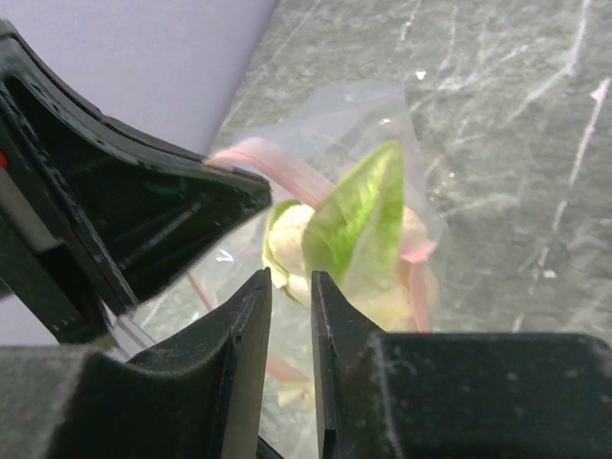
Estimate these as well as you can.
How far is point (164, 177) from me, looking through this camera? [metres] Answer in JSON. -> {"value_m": 0.16}
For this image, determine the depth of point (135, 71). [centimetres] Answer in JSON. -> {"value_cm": 58}
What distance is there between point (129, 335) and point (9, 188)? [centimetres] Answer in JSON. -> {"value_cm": 58}
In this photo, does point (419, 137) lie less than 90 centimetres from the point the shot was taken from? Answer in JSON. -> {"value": true}
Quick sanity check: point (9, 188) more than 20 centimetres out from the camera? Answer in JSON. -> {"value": false}
